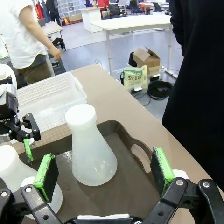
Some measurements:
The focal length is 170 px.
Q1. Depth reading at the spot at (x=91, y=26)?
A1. 4.733 meters

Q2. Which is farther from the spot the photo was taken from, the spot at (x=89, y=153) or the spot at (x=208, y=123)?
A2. the spot at (x=208, y=123)

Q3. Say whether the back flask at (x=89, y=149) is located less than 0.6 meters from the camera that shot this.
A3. yes

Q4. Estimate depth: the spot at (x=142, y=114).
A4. 0.515 meters

